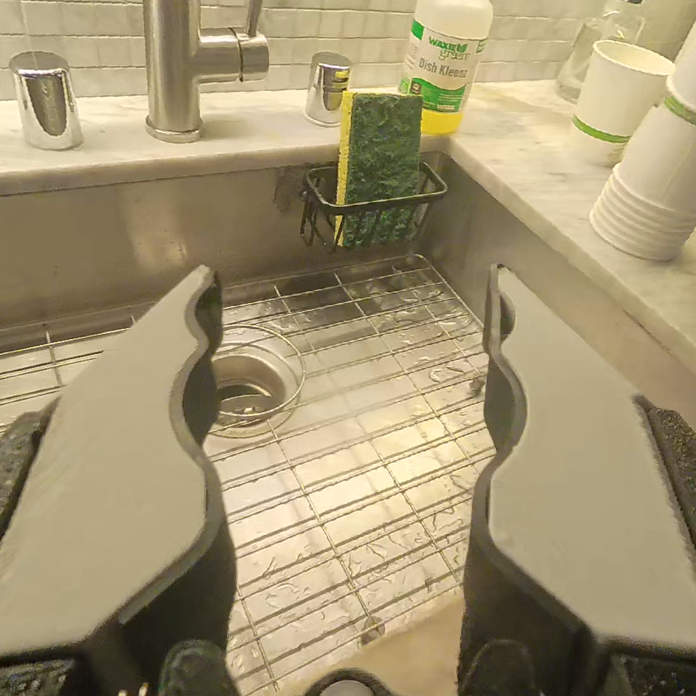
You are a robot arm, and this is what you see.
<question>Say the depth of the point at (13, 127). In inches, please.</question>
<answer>That's 20.1 inches.</answer>
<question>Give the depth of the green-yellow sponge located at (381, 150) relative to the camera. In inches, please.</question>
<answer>The camera is 23.5 inches from the green-yellow sponge located at (381, 150).</answer>
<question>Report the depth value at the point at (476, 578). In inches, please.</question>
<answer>It's 3.2 inches away.</answer>
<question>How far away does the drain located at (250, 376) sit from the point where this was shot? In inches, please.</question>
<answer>24.4 inches.</answer>
